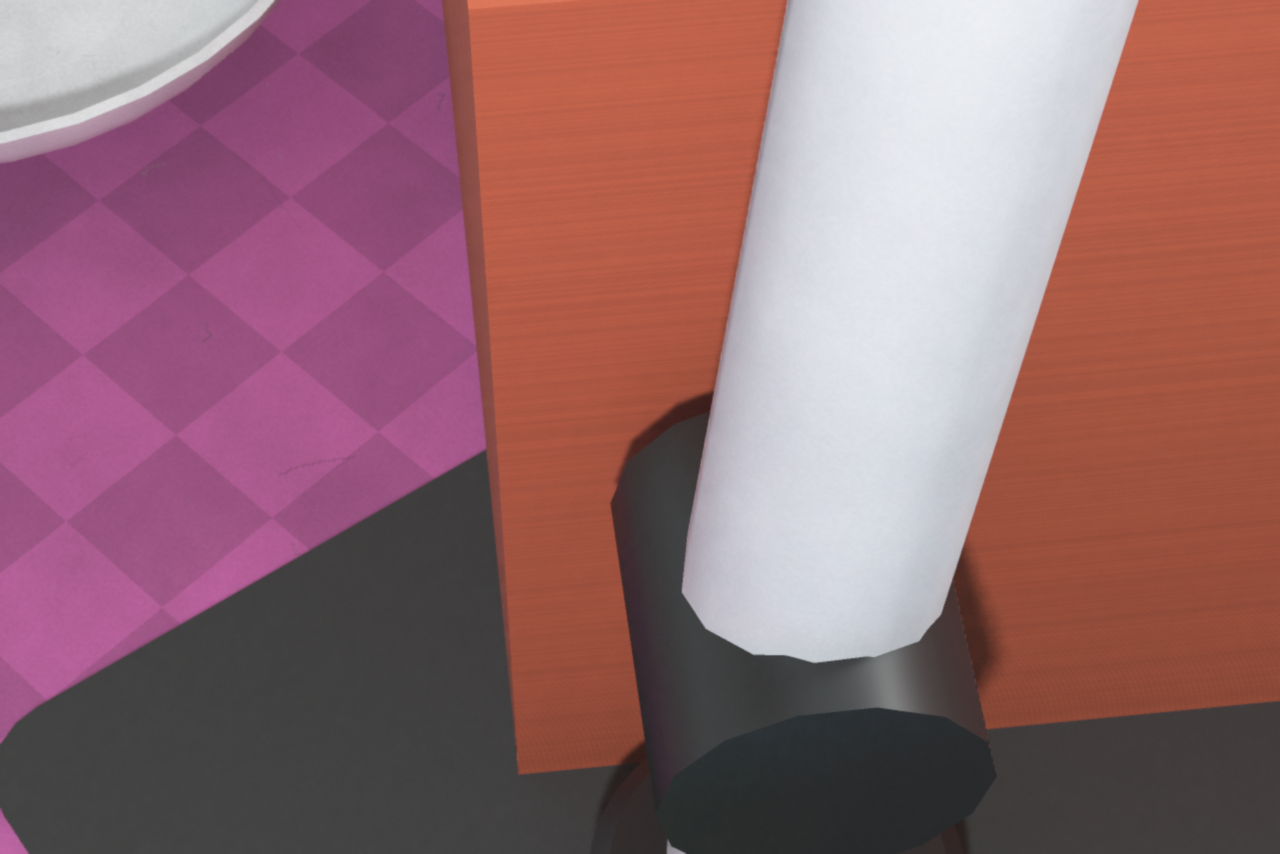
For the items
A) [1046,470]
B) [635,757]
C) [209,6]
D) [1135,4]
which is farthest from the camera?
[209,6]

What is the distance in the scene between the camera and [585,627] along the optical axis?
56.1 cm

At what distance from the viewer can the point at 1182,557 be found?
0.56 metres

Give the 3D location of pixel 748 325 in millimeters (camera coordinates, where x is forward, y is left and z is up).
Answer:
(409, -14, 13)

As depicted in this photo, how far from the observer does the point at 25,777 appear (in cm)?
60.4

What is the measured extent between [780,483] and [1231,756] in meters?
0.21

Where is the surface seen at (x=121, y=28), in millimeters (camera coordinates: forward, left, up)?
(712, 120, 92)

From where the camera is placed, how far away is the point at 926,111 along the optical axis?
35.6 cm

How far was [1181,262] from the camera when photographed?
490mm

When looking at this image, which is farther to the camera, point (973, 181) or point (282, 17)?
point (282, 17)

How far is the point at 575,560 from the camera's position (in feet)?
1.78

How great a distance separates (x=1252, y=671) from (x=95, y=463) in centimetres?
24.2

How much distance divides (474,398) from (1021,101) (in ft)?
1.03

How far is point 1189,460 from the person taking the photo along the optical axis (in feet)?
1.76

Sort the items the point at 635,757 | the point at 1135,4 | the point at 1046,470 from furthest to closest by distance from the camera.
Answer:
1. the point at 635,757
2. the point at 1046,470
3. the point at 1135,4

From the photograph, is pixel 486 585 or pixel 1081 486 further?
pixel 486 585

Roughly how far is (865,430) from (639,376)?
0.320ft

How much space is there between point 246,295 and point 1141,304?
0.24 m

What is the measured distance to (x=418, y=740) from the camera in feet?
2.00

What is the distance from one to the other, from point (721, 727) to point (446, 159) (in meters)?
0.27

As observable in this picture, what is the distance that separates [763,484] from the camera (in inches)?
16.79

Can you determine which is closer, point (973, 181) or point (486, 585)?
point (973, 181)

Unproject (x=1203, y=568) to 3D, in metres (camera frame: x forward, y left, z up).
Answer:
(0.568, -0.104, -0.026)
